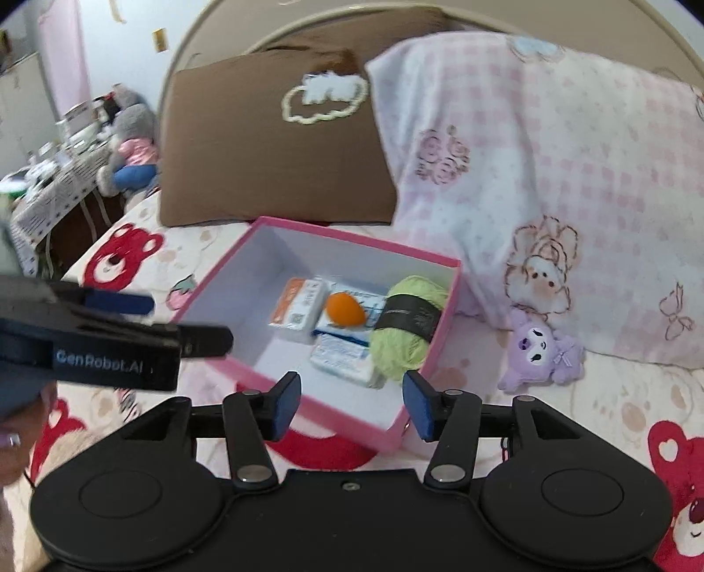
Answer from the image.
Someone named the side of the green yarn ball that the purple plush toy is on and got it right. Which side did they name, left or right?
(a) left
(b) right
b
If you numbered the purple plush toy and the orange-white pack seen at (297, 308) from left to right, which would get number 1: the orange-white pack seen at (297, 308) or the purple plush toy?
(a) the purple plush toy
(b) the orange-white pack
b
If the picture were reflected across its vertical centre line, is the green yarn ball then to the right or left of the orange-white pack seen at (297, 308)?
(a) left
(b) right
a
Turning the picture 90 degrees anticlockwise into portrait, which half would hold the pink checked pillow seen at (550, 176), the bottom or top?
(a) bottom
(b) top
b
